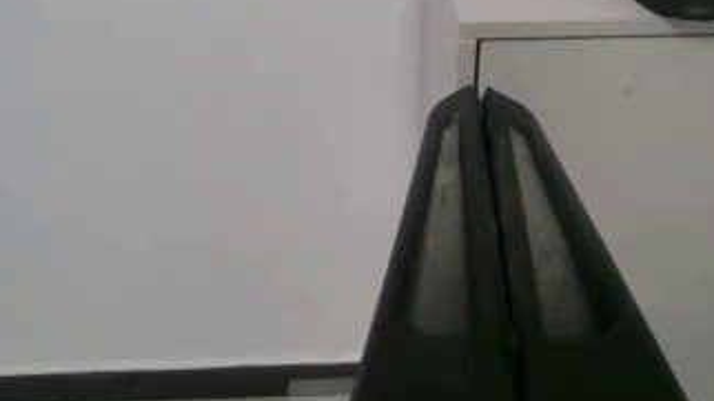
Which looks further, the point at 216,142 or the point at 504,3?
the point at 216,142

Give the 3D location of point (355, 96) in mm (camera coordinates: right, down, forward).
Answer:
(-1, -90, 620)

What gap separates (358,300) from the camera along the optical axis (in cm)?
79.8

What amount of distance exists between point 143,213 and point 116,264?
80mm

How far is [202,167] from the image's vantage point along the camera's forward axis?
0.673 meters

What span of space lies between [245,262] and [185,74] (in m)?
0.228

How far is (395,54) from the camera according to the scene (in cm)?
59.1

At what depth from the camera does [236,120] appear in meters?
0.637

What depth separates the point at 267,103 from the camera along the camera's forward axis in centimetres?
62.4

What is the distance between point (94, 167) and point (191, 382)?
0.322 meters

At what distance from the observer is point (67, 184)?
686 millimetres

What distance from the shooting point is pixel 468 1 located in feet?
1.012

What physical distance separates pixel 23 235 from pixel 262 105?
28.5 cm

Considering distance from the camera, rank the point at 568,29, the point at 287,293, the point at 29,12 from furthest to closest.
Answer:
the point at 287,293 > the point at 29,12 > the point at 568,29

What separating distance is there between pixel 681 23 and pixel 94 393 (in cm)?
80.1

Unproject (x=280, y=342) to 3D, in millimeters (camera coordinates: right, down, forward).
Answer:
(-86, 159, 848)

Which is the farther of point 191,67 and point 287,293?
point 287,293

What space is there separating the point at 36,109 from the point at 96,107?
0.163 ft

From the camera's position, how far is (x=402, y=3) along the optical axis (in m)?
0.560

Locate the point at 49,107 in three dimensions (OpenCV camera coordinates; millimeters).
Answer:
(-258, -80, 628)

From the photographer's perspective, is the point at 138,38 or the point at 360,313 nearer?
the point at 138,38

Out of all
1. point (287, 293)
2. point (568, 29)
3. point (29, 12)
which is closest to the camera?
point (568, 29)

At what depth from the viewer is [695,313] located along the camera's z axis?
1.465 feet
